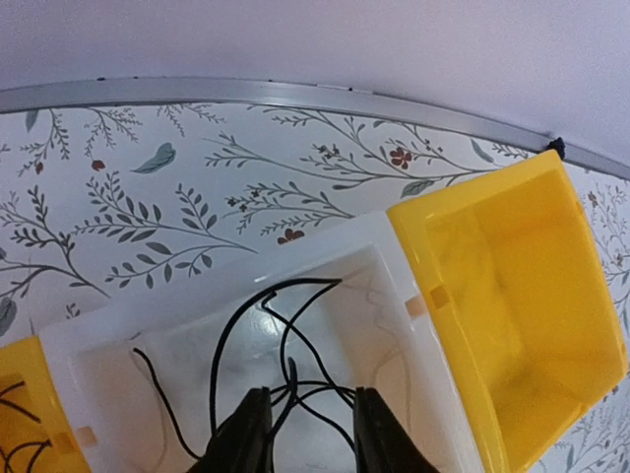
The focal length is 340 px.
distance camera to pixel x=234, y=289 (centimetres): 9.5
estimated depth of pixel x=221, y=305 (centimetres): 9.3
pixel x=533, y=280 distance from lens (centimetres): 17.6
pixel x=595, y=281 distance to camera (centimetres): 13.5
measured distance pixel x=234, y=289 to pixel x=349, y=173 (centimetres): 12.7
